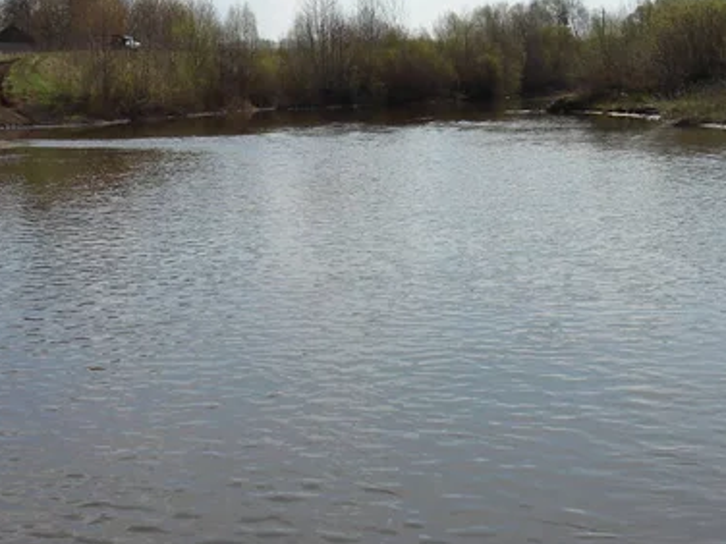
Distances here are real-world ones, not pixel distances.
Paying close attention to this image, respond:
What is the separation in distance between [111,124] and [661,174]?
51637 millimetres

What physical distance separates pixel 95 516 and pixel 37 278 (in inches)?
445

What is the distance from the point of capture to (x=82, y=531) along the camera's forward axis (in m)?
9.19

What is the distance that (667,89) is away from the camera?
74.1 m

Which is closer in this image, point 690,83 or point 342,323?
point 342,323

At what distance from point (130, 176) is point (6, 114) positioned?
3962cm

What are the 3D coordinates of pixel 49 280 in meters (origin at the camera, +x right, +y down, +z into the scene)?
(-6.45, 0.17, 19.55)

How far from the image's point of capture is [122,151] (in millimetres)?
50621

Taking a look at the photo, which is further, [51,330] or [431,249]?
[431,249]

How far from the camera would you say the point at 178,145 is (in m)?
53.9

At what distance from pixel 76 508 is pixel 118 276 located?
34.0ft

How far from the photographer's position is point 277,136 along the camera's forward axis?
59332 millimetres

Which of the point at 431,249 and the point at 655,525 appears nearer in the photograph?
the point at 655,525

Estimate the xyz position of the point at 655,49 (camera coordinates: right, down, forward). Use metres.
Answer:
(23.04, -17.57, 74.37)

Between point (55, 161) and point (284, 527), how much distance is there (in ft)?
131

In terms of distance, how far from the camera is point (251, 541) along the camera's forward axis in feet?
29.4

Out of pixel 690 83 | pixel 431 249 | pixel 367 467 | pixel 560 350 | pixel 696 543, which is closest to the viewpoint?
pixel 696 543

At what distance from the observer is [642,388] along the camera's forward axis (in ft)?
41.3

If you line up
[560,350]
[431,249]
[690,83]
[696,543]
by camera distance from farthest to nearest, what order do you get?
[690,83] → [431,249] → [560,350] → [696,543]

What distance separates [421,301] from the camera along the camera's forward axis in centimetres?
1702

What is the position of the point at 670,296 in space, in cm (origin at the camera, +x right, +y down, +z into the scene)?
(550, 43, 1707)

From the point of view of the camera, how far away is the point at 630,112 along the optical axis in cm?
6991

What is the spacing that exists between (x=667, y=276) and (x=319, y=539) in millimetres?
11677
